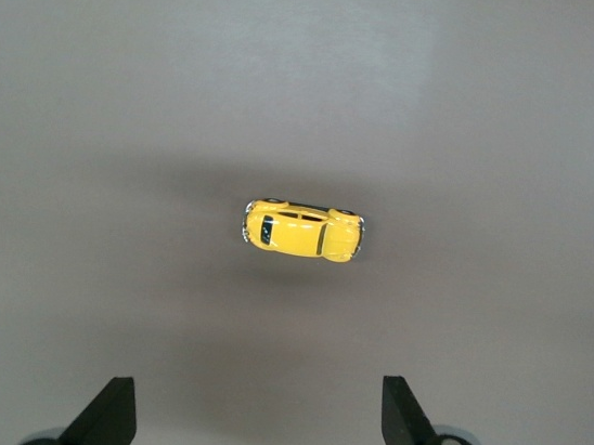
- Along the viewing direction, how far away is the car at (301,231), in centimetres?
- 36.9 centimetres
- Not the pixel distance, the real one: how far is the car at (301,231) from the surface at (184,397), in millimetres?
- 239 millimetres
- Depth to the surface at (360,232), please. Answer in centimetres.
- 39.5 centimetres
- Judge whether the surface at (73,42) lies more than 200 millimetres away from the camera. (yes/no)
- yes
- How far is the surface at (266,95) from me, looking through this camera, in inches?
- 14.7 inches
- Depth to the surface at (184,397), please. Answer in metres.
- 0.453 metres
